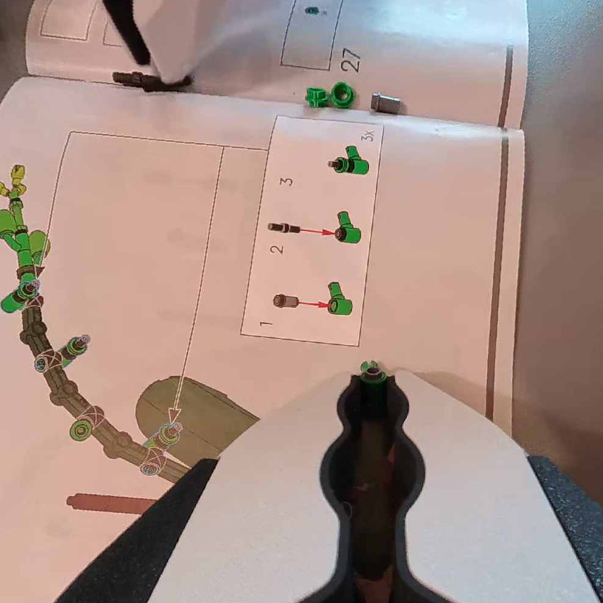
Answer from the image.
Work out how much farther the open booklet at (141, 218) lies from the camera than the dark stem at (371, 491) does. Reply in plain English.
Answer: The gap is 52 millimetres.
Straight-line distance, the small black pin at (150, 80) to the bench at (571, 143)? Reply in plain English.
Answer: It comes to 151 millimetres.
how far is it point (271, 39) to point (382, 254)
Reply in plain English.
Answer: Just about 98 millimetres.
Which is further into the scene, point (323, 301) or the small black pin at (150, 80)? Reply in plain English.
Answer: The small black pin at (150, 80) is further away.
